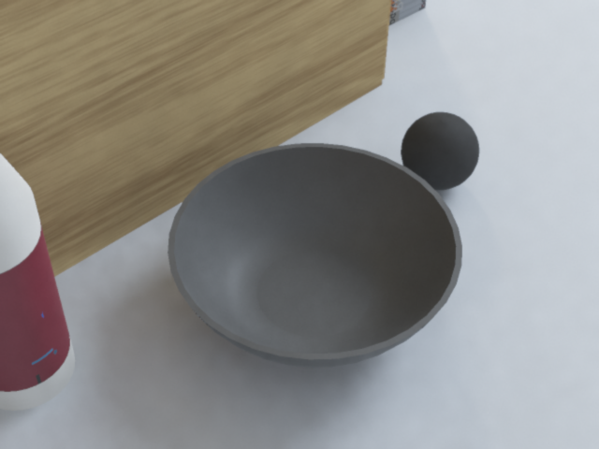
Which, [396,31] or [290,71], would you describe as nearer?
[290,71]

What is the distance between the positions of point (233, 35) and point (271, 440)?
0.658 ft

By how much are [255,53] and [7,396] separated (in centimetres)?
21.2

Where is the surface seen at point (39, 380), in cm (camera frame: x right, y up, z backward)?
(-11.5, -6.9, -44.1)

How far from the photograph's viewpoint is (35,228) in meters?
0.394

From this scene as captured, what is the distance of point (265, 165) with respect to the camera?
513 mm

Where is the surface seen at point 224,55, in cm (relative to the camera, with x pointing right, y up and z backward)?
(-3.8, 8.5, -50.1)

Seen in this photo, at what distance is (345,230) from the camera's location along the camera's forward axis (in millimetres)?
519

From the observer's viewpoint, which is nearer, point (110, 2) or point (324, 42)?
point (110, 2)

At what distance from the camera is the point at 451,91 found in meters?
0.614

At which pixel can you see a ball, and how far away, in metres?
[441,150], 0.522 metres

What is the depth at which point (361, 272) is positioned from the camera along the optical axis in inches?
19.85

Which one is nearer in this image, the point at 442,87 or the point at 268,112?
the point at 268,112

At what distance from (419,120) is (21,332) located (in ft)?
0.788

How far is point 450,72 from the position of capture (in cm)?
62.7

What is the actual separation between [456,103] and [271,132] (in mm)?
120

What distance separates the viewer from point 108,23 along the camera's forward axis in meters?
0.437

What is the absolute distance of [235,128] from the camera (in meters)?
0.540
